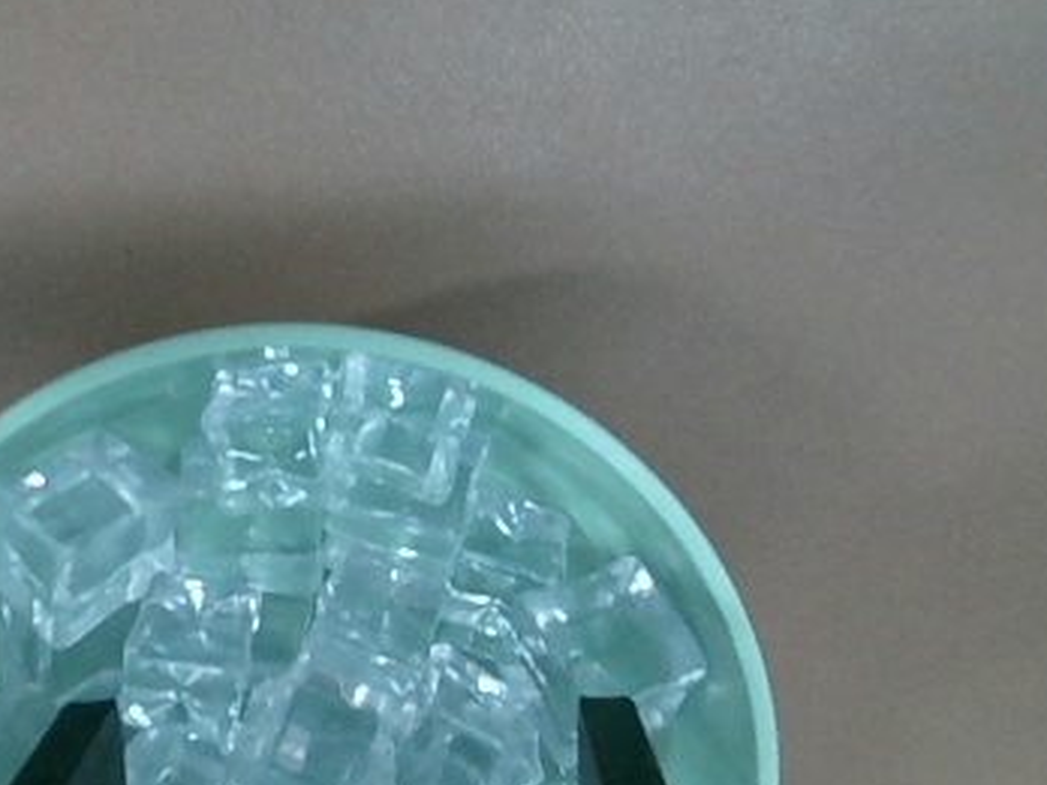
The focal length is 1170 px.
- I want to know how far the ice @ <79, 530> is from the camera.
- The range from the camera to the ice @ <79, 530> is 6.8 inches.
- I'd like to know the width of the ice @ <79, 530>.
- The physical width of the ice @ <79, 530> comes out to 1.2 inches.
